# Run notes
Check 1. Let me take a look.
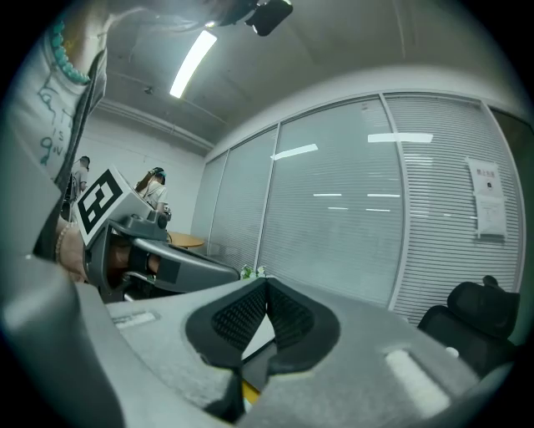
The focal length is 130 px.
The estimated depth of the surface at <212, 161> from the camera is 268 centimeters.
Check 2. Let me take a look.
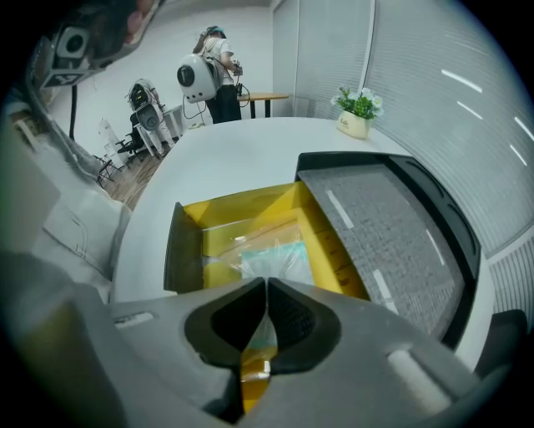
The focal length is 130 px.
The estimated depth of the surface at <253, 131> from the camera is 36 centimeters.
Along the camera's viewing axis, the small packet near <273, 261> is 13 centimeters out.
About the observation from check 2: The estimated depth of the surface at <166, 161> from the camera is 27 centimeters.
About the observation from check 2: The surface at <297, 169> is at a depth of 12 centimeters.
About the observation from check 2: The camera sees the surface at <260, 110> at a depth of 236 centimeters.
